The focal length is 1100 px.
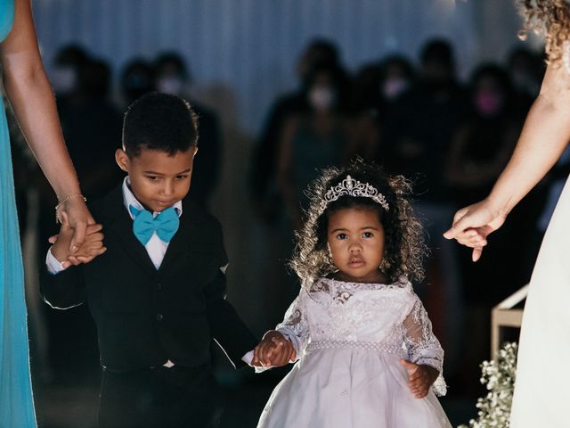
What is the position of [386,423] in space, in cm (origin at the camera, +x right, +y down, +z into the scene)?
(35, 71, 374)

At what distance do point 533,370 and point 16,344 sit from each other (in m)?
1.42

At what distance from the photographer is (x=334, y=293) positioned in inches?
156

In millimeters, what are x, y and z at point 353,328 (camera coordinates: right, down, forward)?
(241, 404, 3900)

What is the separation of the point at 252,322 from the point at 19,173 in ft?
5.79

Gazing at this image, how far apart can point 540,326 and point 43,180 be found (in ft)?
14.5

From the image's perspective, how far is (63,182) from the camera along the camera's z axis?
3.43 meters

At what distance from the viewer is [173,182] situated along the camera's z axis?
387 cm

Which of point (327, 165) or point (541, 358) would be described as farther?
point (327, 165)

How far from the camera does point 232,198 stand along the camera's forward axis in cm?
724

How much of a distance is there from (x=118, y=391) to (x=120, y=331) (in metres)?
0.21

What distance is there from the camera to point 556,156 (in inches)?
129

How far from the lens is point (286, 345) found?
3822mm

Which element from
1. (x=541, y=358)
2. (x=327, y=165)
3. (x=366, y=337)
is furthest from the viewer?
(x=327, y=165)

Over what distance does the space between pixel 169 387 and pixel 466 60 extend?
3.93 meters

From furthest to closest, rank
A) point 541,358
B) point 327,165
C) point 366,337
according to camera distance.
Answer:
point 327,165
point 366,337
point 541,358

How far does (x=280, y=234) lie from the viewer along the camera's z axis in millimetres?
7039

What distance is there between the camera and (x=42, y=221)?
6695 mm

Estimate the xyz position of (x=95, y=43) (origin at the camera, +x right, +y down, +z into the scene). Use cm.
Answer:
(-121, -109, 706)

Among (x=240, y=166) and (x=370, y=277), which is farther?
(x=240, y=166)

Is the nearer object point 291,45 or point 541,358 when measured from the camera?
point 541,358

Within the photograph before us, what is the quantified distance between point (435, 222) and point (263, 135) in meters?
1.21

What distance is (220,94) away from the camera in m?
7.26
